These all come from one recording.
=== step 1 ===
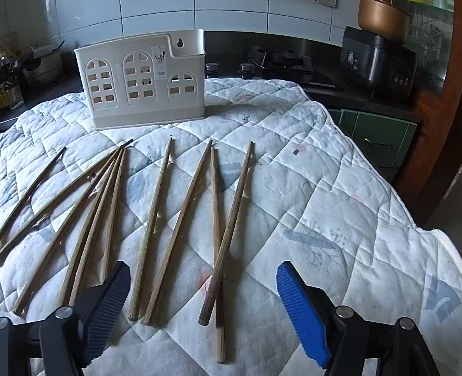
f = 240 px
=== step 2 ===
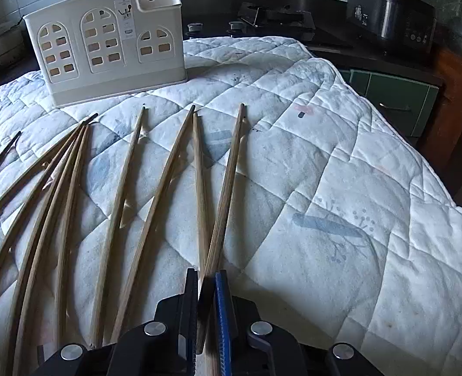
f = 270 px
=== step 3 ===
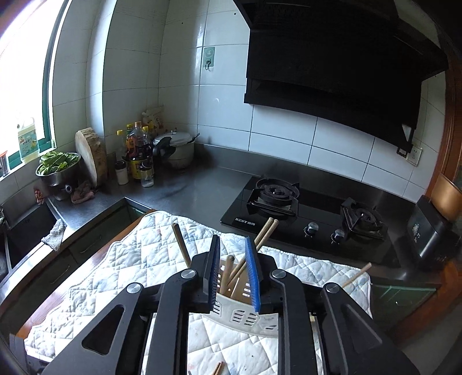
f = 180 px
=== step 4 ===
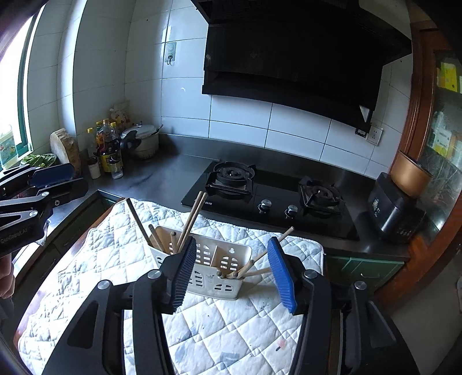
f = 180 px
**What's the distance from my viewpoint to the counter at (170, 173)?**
86.9 cm

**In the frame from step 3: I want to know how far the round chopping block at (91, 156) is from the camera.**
58.6 cm

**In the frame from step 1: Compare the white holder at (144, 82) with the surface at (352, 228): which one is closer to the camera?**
the surface at (352, 228)

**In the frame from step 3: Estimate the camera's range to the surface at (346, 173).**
80.8 cm

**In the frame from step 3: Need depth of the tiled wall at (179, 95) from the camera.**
95.8 cm

